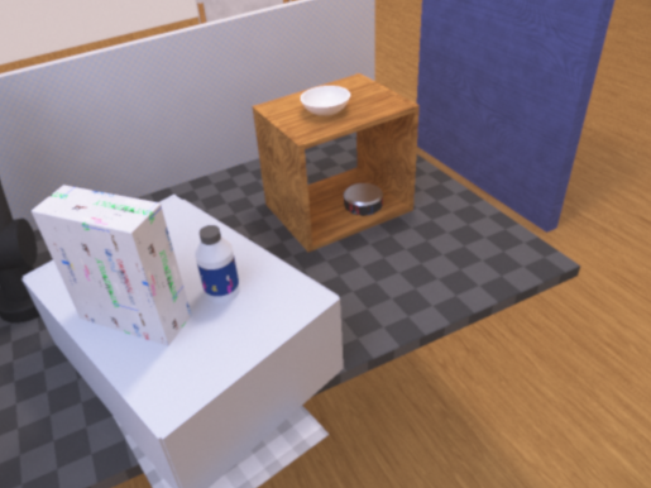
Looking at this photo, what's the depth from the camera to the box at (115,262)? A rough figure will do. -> 2 feet
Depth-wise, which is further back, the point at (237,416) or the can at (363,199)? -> the can at (363,199)
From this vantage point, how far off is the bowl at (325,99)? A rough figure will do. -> 4 feet
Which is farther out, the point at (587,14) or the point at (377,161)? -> the point at (587,14)
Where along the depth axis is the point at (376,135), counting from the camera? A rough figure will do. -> 4 feet
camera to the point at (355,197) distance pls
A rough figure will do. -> 4 feet
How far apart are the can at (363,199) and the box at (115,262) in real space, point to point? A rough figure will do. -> 2 feet
